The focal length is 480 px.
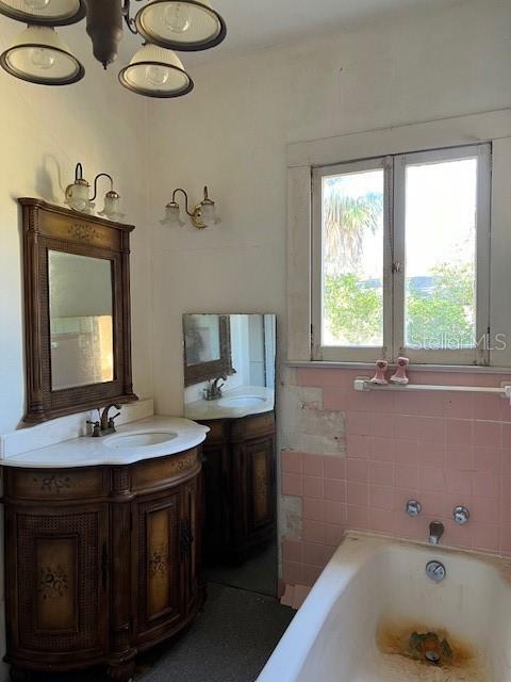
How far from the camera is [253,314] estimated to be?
2.40 meters

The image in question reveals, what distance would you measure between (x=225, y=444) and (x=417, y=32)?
212 cm

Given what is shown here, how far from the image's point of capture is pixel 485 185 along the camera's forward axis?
2.00 meters

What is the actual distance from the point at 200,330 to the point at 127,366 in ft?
1.40

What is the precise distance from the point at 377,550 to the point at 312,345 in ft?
3.14

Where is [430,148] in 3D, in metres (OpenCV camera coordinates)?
(0.76, -0.84, 2.07)

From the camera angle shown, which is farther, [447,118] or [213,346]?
[213,346]

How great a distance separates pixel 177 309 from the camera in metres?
2.65

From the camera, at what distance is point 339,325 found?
2.28m

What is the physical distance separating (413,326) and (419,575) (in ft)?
3.54

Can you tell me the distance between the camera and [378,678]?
1.81m

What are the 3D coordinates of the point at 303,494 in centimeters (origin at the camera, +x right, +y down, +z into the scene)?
(24, 76, 234)

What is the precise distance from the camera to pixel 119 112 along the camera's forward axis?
8.23 ft

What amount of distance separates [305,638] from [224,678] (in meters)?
0.68

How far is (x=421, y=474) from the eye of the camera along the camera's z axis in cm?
212

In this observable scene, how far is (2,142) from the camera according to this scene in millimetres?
1892

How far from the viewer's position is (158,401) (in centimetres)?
273

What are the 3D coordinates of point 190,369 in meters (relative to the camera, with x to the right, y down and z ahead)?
(-0.36, 0.15, 2.61)

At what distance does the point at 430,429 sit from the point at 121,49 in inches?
92.9

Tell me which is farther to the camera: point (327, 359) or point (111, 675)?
point (327, 359)
